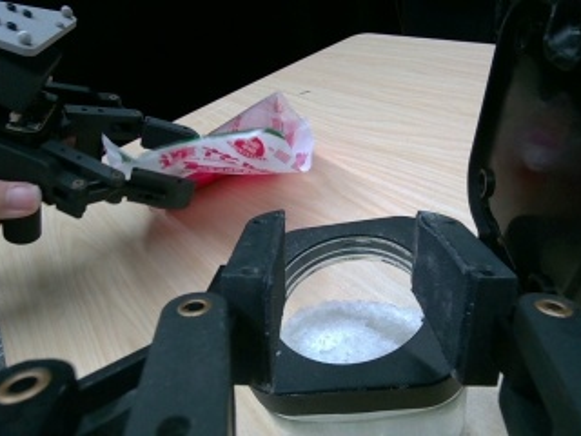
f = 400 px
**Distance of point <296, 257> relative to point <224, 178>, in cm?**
23.9 cm.

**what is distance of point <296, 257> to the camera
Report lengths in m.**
0.161 m.

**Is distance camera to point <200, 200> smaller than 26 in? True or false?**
True.

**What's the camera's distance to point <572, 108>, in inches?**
3.2 in.

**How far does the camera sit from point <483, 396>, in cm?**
17.6 cm.

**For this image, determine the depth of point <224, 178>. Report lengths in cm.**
38.4 cm.

